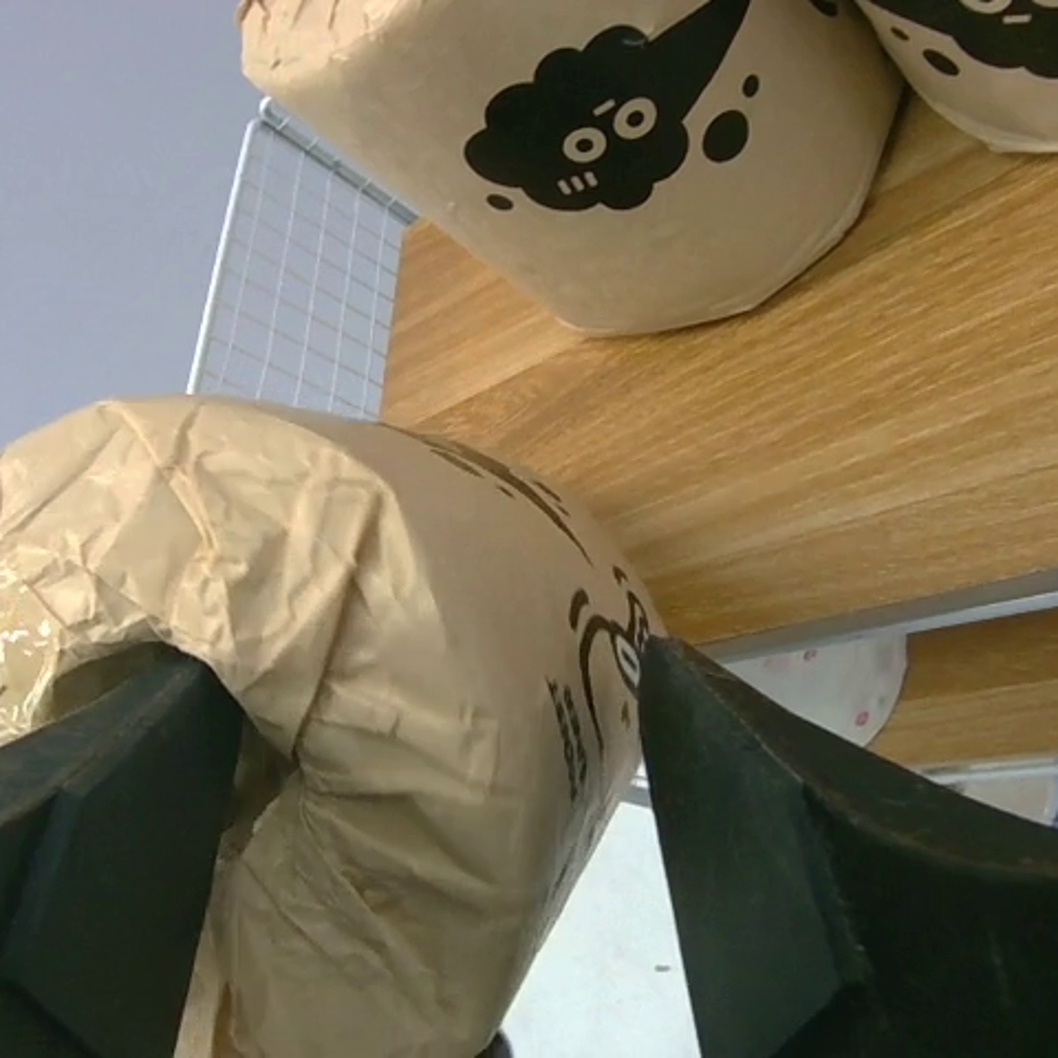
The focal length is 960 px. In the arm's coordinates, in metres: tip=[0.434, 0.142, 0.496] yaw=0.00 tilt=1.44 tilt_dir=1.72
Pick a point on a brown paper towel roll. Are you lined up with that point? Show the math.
Brown paper towel roll: at (631, 142)
Spot straight below the gripper: (438, 644)
Error right in the picture ≈ 0.036 m
Error up in the picture ≈ 0.095 m
Picture right, in the arm's axes = (cos(yaw), sin(yaw)) = (cos(0.00), sin(0.00)) = (1.000, 0.000)
Picture up, in the arm's axes = (-sin(yaw), cos(yaw)) = (0.000, 1.000)
Move = error right × picture right + error up × picture up = 0.036 × (1.000, 0.000) + 0.095 × (0.000, 1.000) = (0.036, 0.095) m
Goal = tip + move = (0.434, 0.142) + (0.036, 0.095) = (0.470, 0.237) m
Length of the move = √(0.036² + 0.095²) = 0.102 m
Lined up (within 0.02 m)? 0.102 ≥ 0.02, so no
